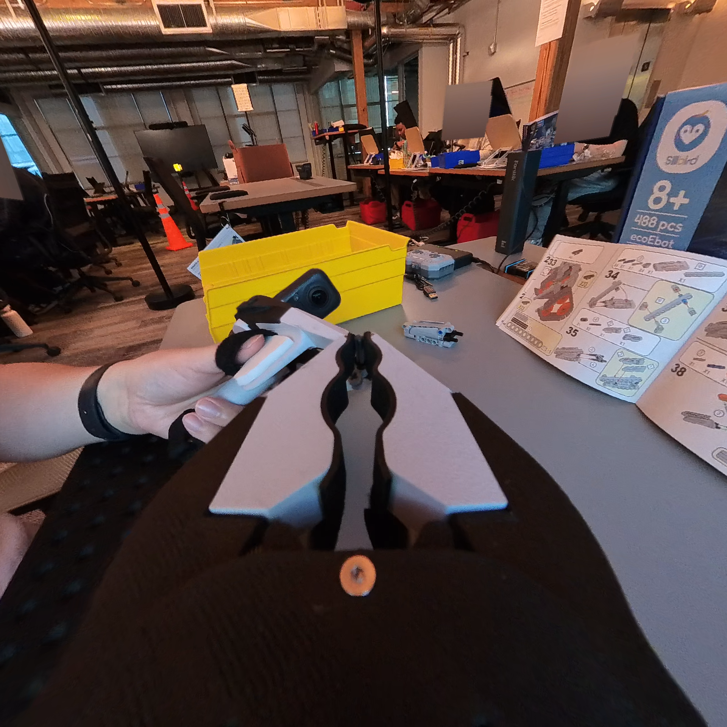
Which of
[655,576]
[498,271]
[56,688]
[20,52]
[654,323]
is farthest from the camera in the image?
[20,52]

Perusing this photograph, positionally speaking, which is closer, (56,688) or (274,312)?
(56,688)

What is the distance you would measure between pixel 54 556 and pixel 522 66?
23.264 ft

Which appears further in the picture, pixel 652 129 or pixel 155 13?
pixel 155 13

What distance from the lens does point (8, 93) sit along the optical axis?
4.709m

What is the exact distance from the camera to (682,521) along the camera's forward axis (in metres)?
0.192

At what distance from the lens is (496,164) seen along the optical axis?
225.5 cm

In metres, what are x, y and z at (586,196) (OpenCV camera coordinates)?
(1.658, -1.239, 2.265)

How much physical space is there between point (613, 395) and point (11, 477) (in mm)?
701

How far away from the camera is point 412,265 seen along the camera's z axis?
581mm

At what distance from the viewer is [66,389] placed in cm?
25.2

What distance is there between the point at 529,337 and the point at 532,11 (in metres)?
6.826

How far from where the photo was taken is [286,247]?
56.3 cm

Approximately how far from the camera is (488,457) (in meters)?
0.075

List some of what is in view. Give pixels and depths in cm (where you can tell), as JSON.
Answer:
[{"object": "grey hub", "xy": [431, 261], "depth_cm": 55.2}, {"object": "yellow bin", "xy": [303, 267]}, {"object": "blue box", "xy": [676, 177], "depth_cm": 24.4}, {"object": "open instruction booklet", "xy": [609, 314], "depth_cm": 27.6}, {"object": "grey brick assembly", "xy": [431, 332], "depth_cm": 38.3}, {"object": "grey table", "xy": [551, 452], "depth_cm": 24.3}]

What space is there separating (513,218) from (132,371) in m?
0.667

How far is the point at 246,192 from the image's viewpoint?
1614 millimetres

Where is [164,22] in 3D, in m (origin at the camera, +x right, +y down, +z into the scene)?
(-2.695, -4.610, 4.124)
